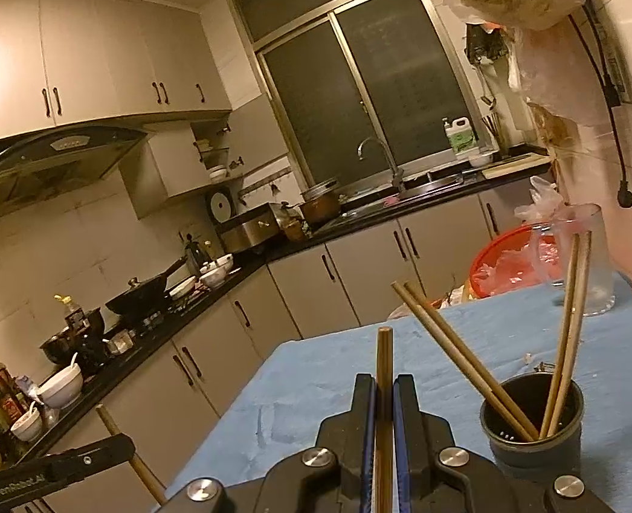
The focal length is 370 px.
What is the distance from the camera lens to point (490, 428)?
0.235 meters

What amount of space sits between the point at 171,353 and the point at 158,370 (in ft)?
0.313

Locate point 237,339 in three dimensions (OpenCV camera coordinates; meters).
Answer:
(-0.349, 0.354, 1.579)

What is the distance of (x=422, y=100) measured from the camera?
1977 mm

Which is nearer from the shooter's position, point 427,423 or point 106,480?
point 427,423

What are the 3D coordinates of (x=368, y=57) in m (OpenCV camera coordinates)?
(0.271, -1.205, 2.000)

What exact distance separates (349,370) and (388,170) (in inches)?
69.72

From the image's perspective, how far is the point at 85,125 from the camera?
4.251ft

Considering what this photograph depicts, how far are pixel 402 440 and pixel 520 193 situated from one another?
1.519 m

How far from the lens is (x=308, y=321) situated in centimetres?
195.1

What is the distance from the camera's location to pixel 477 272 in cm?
86.3

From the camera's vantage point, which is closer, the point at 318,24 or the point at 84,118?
the point at 84,118

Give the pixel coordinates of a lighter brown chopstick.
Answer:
[384,362]

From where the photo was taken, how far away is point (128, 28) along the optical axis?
1.573m

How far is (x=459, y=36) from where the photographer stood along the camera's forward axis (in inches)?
66.01

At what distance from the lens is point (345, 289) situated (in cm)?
180.2

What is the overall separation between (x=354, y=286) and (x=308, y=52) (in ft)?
4.910

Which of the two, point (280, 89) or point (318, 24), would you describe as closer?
point (318, 24)
